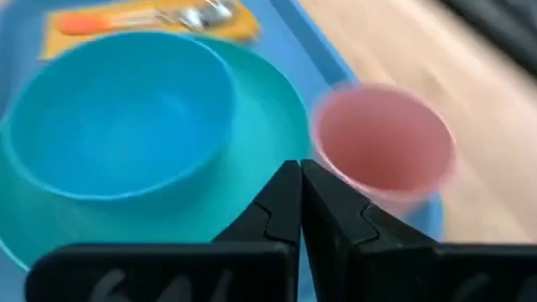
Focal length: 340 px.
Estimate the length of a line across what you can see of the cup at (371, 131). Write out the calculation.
Actual span ≈ 8.1 cm
Edge pixels: (324, 99), (445, 183)
Apparent span = √((445 − 324)² + (183 − 99)²) = 147 px
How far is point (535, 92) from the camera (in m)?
0.388
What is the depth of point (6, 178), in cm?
24.1
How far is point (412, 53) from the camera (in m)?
0.421
